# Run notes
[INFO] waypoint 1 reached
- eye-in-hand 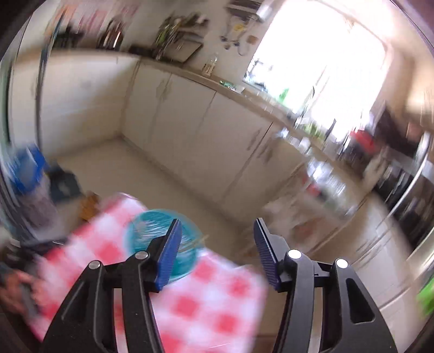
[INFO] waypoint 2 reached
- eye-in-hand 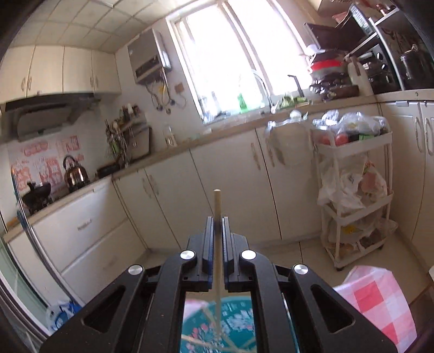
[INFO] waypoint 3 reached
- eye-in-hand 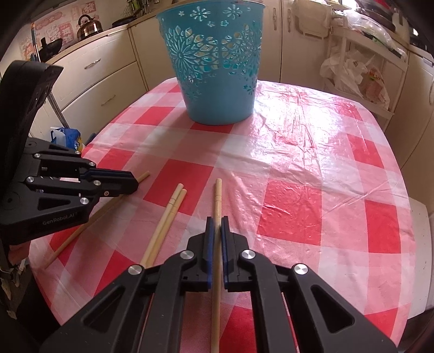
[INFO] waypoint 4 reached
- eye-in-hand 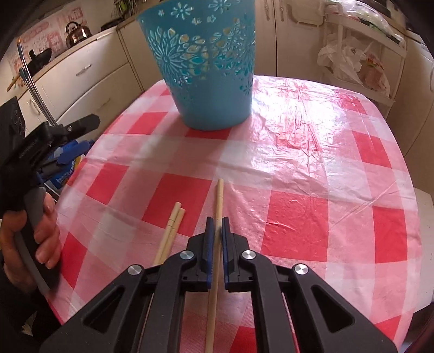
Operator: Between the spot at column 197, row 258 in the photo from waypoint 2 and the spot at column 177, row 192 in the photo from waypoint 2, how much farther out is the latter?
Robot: About 939 mm
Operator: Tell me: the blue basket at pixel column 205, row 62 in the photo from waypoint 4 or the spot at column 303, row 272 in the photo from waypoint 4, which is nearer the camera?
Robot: The spot at column 303, row 272 in the photo from waypoint 4
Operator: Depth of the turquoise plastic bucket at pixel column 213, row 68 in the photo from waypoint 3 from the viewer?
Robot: About 147 mm
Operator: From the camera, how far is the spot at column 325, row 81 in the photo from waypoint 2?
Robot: About 711 mm
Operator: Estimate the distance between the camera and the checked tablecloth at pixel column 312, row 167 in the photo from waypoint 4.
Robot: About 149 mm
